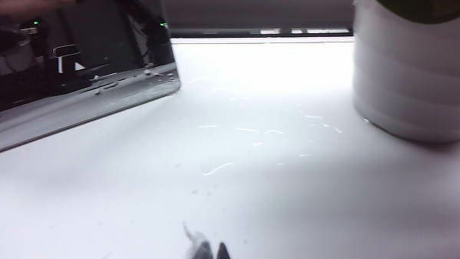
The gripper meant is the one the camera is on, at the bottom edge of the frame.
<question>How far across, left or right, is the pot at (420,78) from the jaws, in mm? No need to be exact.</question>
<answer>Right: 141 mm.</answer>
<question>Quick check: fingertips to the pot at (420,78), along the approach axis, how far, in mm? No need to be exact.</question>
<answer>Roughly 185 mm.</answer>
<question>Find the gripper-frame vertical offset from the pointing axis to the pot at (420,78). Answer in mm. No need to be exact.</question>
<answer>Down: 25 mm.</answer>
